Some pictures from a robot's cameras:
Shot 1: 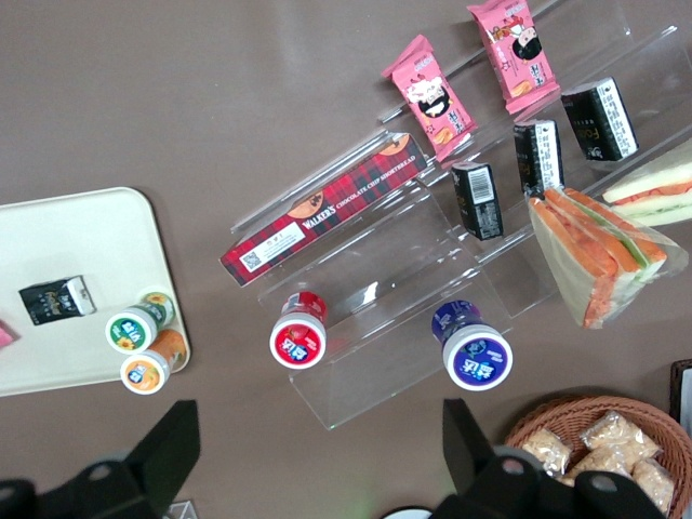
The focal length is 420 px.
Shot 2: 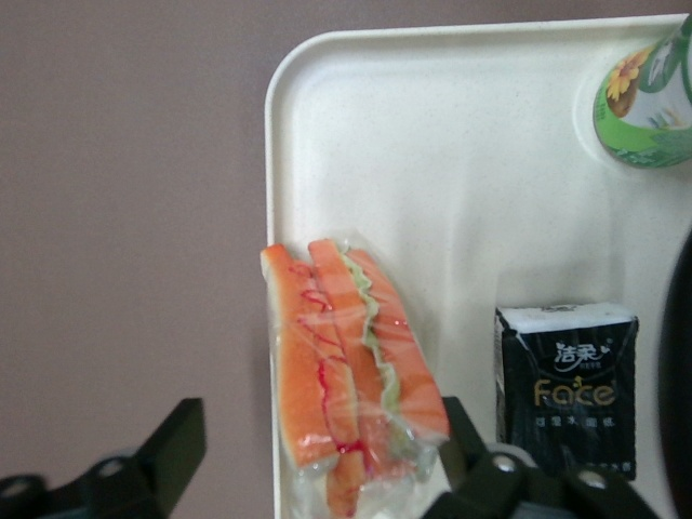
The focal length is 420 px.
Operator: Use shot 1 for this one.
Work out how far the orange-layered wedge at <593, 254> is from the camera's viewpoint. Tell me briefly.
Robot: The orange-layered wedge at <593, 254> sits 0.323 m from the camera.
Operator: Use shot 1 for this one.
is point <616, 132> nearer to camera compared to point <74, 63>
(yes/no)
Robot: yes
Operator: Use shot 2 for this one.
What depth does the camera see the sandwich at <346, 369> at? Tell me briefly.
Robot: The sandwich at <346, 369> is at a depth of 0.120 m.
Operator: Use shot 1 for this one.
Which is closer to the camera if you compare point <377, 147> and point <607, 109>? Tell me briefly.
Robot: For point <377, 147> versus point <607, 109>, closer to the camera is point <607, 109>.
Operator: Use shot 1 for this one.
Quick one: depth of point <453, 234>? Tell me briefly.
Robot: Point <453, 234> is at a depth of 0.548 m.
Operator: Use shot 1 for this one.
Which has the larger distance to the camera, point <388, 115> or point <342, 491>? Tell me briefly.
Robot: Between point <342, 491> and point <388, 115>, the one that lies farther from the camera is point <342, 491>.
